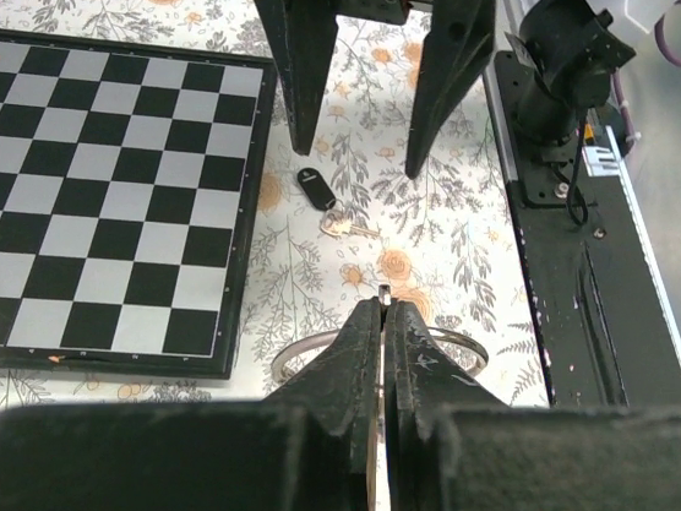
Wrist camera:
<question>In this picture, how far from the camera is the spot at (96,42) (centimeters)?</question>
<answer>Approx. 52.5cm.</answer>
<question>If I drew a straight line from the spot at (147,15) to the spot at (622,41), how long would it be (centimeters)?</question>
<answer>Approx. 47.1cm.</answer>
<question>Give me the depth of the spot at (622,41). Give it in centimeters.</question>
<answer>Approx. 38.7cm.</answer>
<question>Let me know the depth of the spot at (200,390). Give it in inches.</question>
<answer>Approx. 16.0in.</answer>
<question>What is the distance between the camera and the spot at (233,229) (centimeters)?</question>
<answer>Approx. 44.4cm.</answer>
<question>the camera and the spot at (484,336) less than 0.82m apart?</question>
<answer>Yep.</answer>
